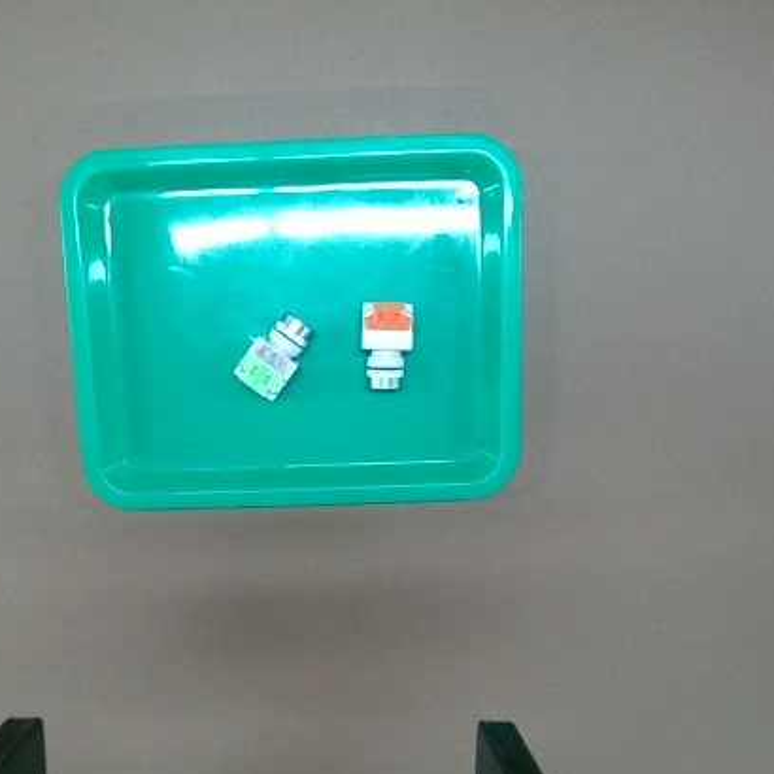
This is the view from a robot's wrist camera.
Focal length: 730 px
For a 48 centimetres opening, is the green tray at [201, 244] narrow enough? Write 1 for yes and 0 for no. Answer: 1
